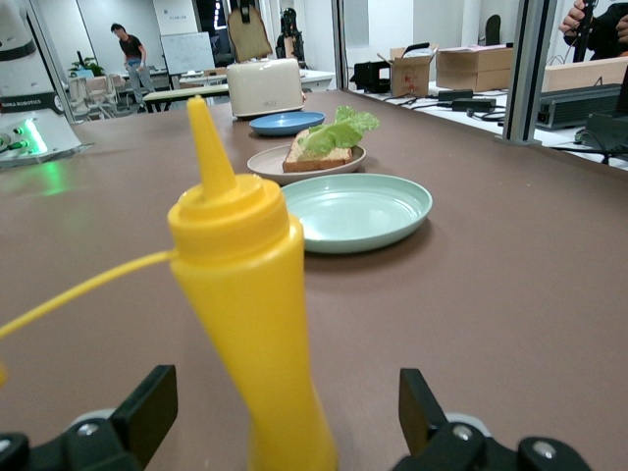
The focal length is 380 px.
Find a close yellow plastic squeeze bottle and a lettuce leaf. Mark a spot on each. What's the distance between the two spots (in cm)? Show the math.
Close yellow plastic squeeze bottle: pixel (236, 264), depth: about 10.8 cm
Lettuce leaf: pixel (349, 127), depth: about 63.6 cm
Gap in the image plane: about 20.8 cm
Depth gap = 63.6 - 10.8 = 52.8 cm
Straight-line distance = sqrt(gap in the image plane^2 + depth gap^2) = sqrt(20.8^2 + 52.8^2) = 56.7 cm
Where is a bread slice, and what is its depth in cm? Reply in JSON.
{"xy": [297, 161], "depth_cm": 62.4}
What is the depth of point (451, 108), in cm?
107.9
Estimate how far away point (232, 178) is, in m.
0.108
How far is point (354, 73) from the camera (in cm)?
165.4
